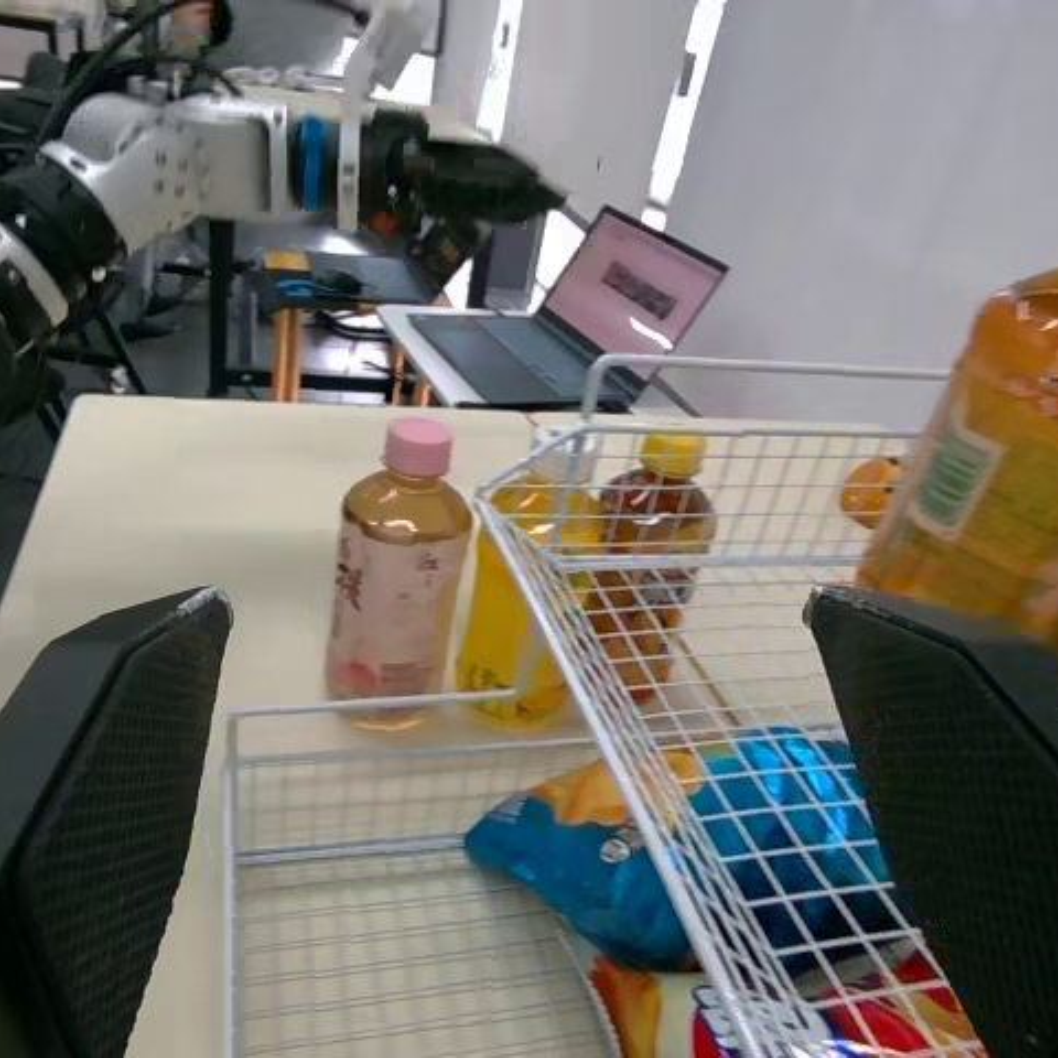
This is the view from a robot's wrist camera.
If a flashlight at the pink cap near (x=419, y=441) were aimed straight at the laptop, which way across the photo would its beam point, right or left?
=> right
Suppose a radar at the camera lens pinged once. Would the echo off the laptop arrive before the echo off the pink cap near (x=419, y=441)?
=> no
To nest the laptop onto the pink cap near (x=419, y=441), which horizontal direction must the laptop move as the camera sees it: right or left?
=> left
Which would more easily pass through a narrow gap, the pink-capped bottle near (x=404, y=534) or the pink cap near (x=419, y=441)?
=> the pink cap
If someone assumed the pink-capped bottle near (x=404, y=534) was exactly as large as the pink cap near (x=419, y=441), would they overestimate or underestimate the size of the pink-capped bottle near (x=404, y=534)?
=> underestimate
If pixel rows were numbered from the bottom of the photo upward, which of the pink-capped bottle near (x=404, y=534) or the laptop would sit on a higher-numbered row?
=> the laptop
